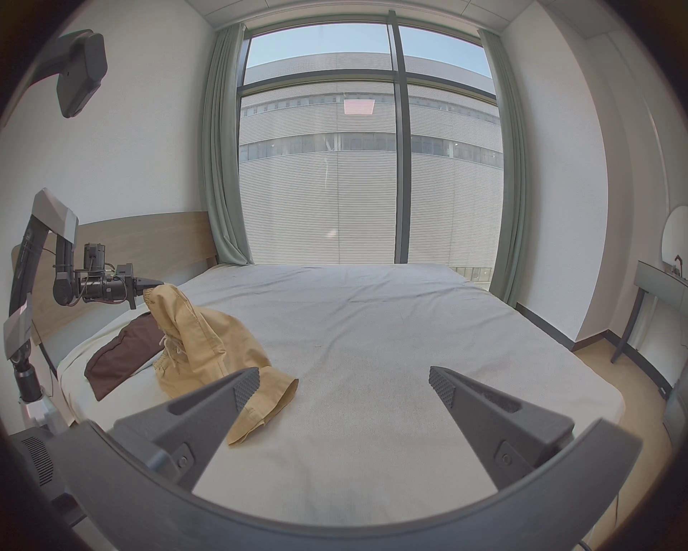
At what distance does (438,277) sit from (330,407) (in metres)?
1.042

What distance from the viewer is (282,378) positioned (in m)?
0.343

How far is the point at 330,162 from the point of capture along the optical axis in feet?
4.541

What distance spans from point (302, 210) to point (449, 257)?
1322 millimetres

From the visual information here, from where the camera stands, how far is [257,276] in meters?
1.164

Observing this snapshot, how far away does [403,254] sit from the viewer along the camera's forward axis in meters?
1.452

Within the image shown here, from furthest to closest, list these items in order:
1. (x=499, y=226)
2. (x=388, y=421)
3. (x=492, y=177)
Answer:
(x=499, y=226)
(x=492, y=177)
(x=388, y=421)

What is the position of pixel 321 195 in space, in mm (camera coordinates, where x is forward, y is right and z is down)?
(1461, -170, -659)

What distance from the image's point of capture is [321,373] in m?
0.424

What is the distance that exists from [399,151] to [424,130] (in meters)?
0.288

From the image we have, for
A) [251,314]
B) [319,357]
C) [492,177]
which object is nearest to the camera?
[319,357]

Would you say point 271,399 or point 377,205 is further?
point 377,205

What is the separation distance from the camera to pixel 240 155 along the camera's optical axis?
1.328 m

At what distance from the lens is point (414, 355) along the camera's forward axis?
18.46 inches

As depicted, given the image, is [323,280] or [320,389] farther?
[323,280]

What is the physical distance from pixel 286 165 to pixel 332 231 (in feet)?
2.248

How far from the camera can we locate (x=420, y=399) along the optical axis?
33.2 centimetres

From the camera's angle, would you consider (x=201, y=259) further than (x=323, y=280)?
Yes

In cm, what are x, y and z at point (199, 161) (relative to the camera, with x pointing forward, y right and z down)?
(117.2, -121.6, -96.8)

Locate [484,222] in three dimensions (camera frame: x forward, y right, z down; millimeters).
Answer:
(1359, 1256, -463)

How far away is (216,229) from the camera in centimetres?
130.5

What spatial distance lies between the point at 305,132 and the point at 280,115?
0.976ft

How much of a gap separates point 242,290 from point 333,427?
865 mm
